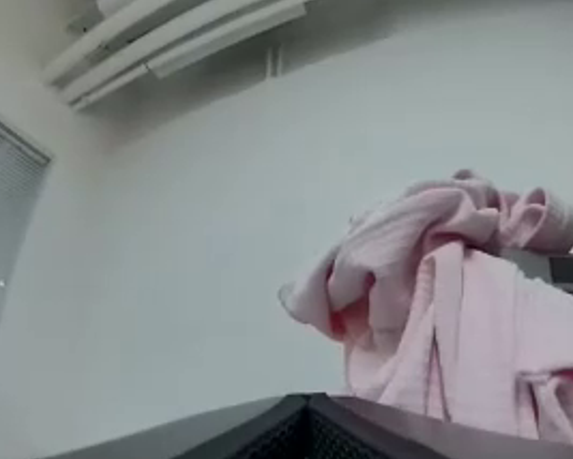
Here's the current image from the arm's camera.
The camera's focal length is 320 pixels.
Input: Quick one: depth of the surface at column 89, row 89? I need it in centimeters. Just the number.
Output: 152.2
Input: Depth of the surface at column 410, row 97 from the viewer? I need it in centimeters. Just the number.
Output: 100.4
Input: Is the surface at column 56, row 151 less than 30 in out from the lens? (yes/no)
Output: No.
